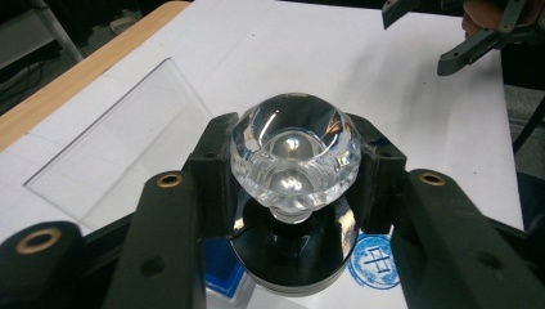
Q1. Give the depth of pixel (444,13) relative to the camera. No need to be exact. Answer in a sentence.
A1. In camera coordinates, pixel (444,13) has a depth of 43 cm.

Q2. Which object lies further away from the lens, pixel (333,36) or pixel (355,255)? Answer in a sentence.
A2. Checking pixel (333,36) against pixel (355,255), the farther from the camera turns out to be pixel (333,36).

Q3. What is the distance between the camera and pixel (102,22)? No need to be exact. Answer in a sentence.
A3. In this image, the depth of pixel (102,22) is roughly 196 cm.

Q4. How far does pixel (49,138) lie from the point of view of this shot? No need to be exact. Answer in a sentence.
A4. Along the camera's viewing axis, pixel (49,138) is 32 cm out.

